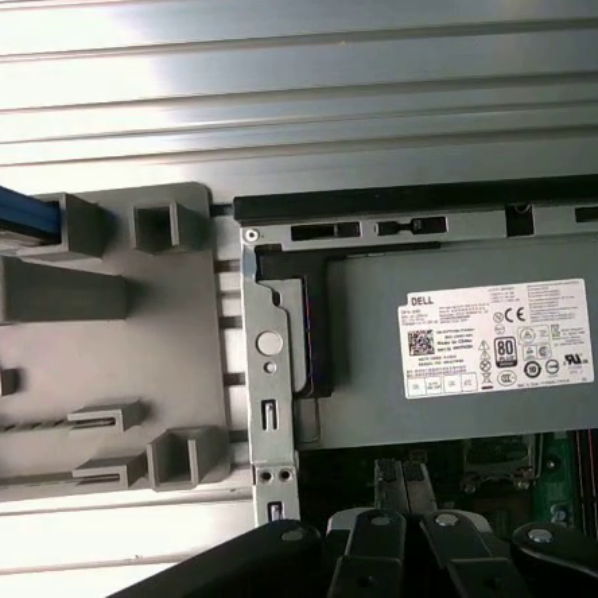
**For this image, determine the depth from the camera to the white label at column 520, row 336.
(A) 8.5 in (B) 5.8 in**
A

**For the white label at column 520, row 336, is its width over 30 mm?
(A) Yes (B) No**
A

